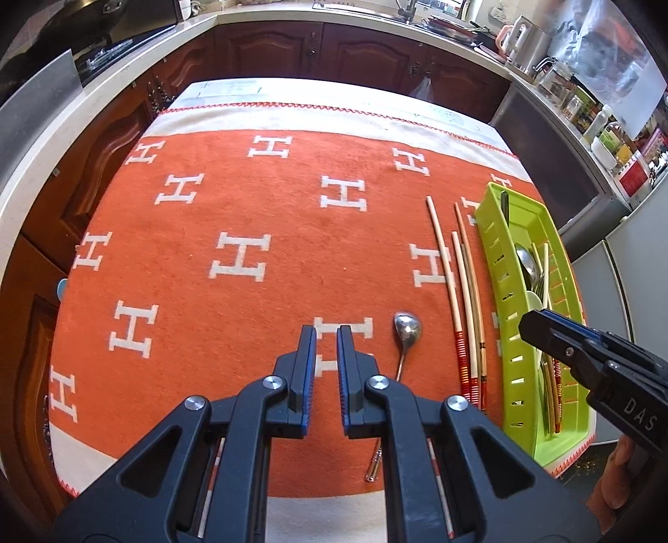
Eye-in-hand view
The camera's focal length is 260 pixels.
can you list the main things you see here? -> orange cloth with white h shapes, chopsticks, spoons, green basket, kitchen cabinets, kettle, gripper
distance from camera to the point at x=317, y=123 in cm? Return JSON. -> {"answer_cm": 31.2}
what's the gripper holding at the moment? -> nothing, it's empty
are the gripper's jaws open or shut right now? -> the jaws are open, with a gap between them.
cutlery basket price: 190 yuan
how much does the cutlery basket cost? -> 190 yuan
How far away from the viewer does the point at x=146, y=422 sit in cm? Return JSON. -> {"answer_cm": 13.0}
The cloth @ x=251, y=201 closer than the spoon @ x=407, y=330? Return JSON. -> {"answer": false}
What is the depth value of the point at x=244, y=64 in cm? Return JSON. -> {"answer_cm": 65.4}
